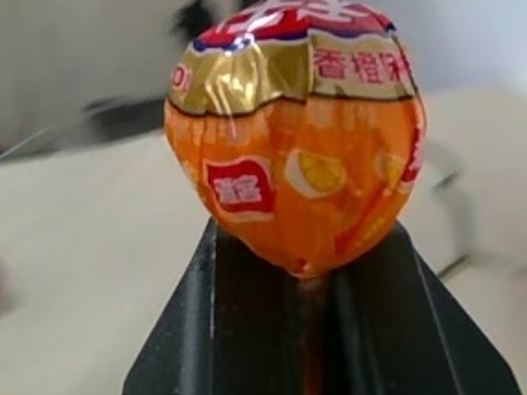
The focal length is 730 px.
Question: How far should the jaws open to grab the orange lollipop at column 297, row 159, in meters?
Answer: 0.024 m

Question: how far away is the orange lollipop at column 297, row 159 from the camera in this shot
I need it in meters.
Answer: 0.066 m

